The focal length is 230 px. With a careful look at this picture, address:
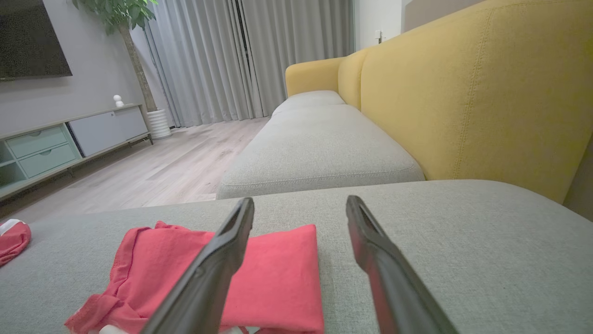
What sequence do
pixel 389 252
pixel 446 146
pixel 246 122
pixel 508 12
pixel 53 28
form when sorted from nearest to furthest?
pixel 389 252 → pixel 508 12 → pixel 446 146 → pixel 53 28 → pixel 246 122

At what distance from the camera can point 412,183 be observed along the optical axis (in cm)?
42.7

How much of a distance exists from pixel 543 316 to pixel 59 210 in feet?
7.005

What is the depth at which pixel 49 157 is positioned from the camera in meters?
1.659

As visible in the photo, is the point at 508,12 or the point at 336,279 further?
the point at 508,12

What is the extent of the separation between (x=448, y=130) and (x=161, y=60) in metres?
4.062

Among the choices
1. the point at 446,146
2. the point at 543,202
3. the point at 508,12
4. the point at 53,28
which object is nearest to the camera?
the point at 543,202

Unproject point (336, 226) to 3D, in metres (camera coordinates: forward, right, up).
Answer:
(0.304, 0.053, -0.054)

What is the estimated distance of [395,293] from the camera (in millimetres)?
63

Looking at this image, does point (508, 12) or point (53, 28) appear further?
point (53, 28)

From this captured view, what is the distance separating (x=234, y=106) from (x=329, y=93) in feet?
6.281

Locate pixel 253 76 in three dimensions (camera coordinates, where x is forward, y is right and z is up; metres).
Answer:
(3.378, -0.639, 1.626)

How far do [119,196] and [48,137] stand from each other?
2.850 ft

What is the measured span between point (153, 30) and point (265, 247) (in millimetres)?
4229

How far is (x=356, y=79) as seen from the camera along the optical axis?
150.3 centimetres

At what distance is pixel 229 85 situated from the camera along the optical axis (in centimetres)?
343.7

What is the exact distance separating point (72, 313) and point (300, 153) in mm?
545

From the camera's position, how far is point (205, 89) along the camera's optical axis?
346.9 centimetres

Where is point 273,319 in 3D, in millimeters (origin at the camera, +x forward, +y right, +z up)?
(167, -17, -98)

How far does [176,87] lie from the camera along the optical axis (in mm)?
3476

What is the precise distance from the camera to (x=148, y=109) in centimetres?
299.5

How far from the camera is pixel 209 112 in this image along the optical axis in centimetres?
363.1
